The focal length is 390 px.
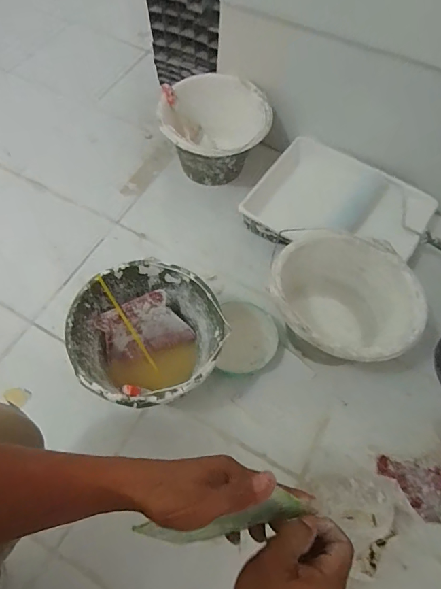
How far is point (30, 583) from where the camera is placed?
584mm

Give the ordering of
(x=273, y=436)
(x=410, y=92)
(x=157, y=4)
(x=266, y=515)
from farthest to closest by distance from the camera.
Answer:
(x=157, y=4)
(x=410, y=92)
(x=273, y=436)
(x=266, y=515)

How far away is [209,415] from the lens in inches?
29.56

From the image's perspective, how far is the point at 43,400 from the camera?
0.748m

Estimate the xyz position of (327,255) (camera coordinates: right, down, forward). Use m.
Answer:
(0.206, -0.072, 0.790)

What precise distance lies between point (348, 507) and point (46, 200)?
3.033ft

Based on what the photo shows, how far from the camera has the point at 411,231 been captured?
2.988ft

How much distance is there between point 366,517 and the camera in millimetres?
559

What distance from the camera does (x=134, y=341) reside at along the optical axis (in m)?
0.735

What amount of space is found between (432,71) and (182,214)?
1.965 ft

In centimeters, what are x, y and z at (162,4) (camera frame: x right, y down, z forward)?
(-14.6, -70.0, 100.7)

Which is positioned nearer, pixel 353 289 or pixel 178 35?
pixel 353 289

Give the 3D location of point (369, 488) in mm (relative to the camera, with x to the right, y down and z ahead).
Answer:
(222, 293, 586)

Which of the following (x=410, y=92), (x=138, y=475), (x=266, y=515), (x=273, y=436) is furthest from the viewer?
(x=410, y=92)

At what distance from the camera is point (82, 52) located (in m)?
1.313

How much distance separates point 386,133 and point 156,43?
0.640 meters

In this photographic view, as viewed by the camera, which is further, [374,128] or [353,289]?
[374,128]

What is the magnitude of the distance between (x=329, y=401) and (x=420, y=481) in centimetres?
20.1

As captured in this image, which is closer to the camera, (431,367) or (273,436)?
(273,436)

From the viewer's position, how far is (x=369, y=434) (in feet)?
2.455

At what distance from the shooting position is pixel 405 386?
807 mm

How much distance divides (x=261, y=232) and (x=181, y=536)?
0.684 meters

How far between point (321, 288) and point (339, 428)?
0.930 feet
